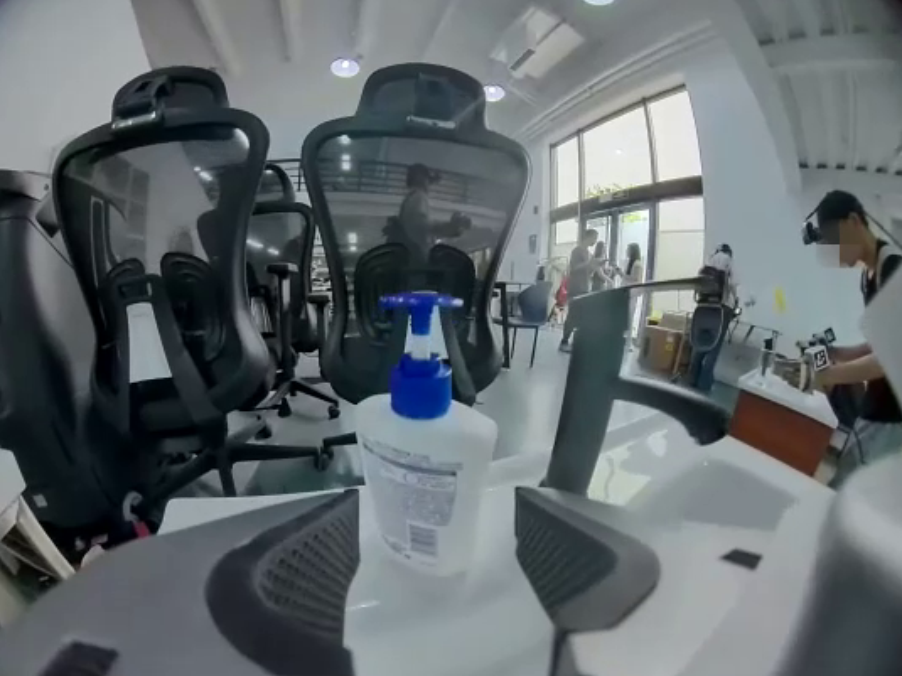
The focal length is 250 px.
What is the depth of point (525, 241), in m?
5.45
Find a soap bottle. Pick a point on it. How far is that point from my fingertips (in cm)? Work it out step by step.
Where the fingertips would meet: at (457, 481), depth ≈ 11.0 cm
Soap bottle: at (425, 445), depth ≈ 10.6 cm
Ahead = object depth - fingertip depth = 10.6 - 11.0 = -0.4 cm
Right of the fingertips ≈ -1.4 cm
Down from the fingertips ≈ -1.9 cm
Distance = sqrt(ahead^2 + right^2 + down^2) = sqrt((-0.4)^2 + (-1.4)^2 + (-1.9)^2) = 2.4 cm
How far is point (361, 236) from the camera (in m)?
0.52
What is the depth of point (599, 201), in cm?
383.9
